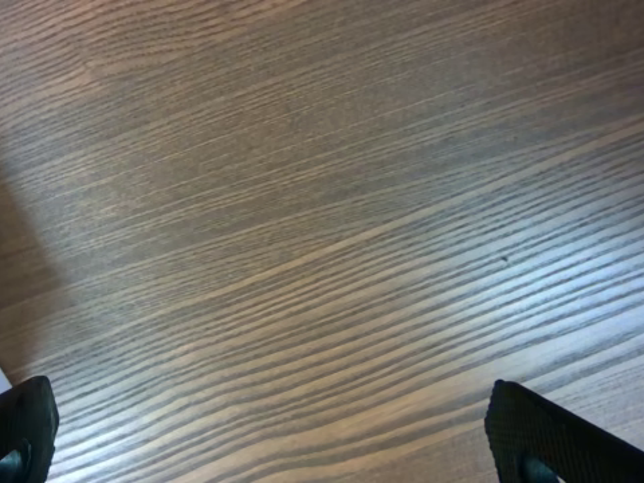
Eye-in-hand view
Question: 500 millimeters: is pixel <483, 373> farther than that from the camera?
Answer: no

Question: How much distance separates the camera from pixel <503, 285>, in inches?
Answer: 10.5 inches

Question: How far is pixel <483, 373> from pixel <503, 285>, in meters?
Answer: 0.058 meters

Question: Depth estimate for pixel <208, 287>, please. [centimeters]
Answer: 23.9 centimeters

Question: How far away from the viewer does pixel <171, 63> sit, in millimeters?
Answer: 210 millimeters

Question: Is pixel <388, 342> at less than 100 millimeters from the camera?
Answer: no

